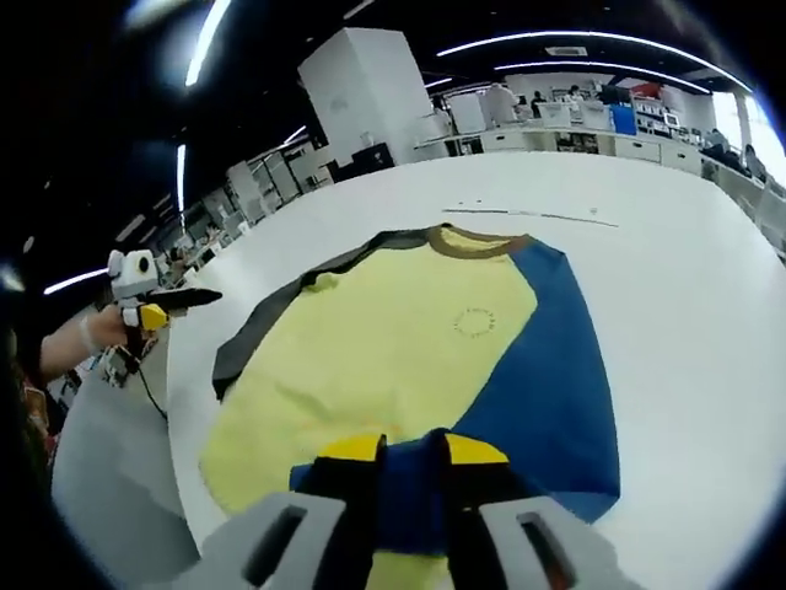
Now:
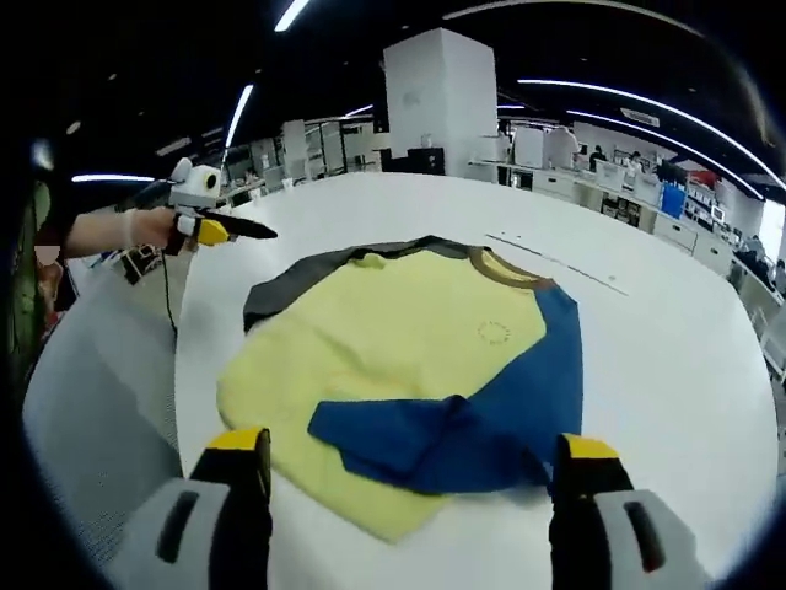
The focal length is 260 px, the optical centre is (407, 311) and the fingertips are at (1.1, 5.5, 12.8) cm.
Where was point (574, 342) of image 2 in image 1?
[574, 302]
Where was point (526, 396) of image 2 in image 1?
[532, 392]
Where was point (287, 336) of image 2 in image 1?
[250, 397]
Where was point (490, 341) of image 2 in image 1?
[472, 334]
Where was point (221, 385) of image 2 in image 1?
[202, 466]
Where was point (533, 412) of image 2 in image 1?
[546, 411]
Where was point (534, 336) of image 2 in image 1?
[525, 310]
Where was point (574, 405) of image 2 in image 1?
[595, 382]
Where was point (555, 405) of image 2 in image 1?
[572, 391]
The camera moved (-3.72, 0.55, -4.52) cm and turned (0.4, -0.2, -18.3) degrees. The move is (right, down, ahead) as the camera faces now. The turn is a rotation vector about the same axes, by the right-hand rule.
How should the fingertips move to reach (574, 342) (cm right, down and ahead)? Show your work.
Same point in image 1: (574, 302)
Lens distortion: too large to triangulate
Depth ≈ 21.4 cm
Right of the camera ≈ 16.2 cm
Down from the camera ≈ 3.0 cm
From the fingertips = (right, down, depth) - fingertips = (16.2, 3.0, 21.4) - (1.1, 5.5, 12.8) = (15.1, -2.5, 8.6) cm
Would closing now pinch that exact spot? no
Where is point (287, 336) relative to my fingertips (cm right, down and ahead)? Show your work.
Same point in image 1: (250, 397)
Lens distortion: too large to triangulate
Depth ≈ 23.1 cm
Right of the camera ≈ -11.5 cm
Down from the camera ≈ 2.4 cm
From the fingertips = (right, down, depth) - fingertips = (-11.5, 2.4, 23.1) - (1.1, 5.5, 12.8) = (-12.6, -3.1, 10.3) cm
Would closing now pinch that exact spot? no
